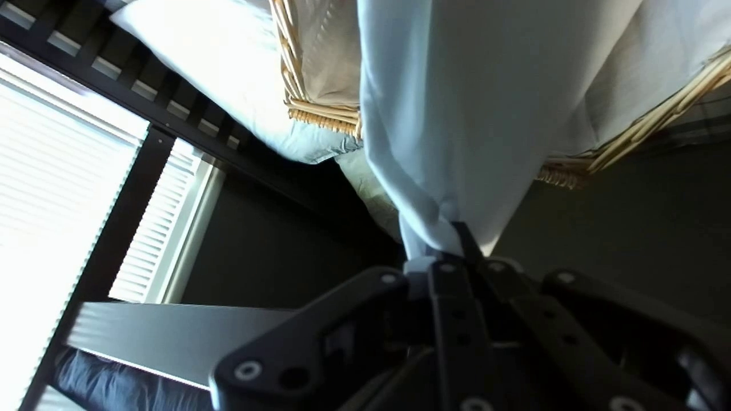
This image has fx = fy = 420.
Which lies at the greater depth: the wicker laundry basket seen at column 329, row 113 or the bright white pillow seen at column 211, row 63?
Answer: The bright white pillow.
Which would the camera see as farther away: pixel column 100, row 21 or pixel column 277, row 349?
Answer: Pixel column 100, row 21.
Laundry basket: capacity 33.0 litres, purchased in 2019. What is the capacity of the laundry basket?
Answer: The laundry basket has a capacity of 33.0 litres.
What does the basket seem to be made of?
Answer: Woven wicker
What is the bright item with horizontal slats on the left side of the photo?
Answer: It is a window covered with blinds.
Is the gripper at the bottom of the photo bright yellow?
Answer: No, the gripper is black.
depth of pixel column 352, row 252
Roughly is fine.
Answer: 1754 millimeters.
